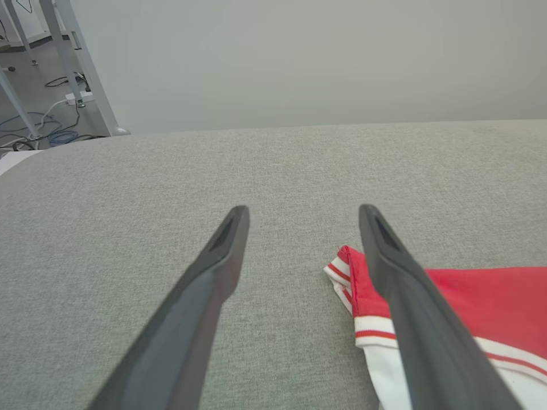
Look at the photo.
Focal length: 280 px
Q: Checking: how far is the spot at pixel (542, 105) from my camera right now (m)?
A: 0.611 m
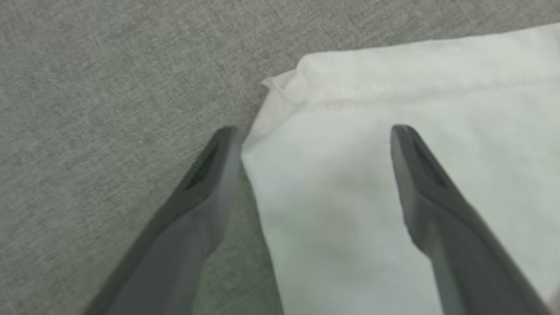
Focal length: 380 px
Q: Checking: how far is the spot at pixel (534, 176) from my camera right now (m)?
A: 0.113 m
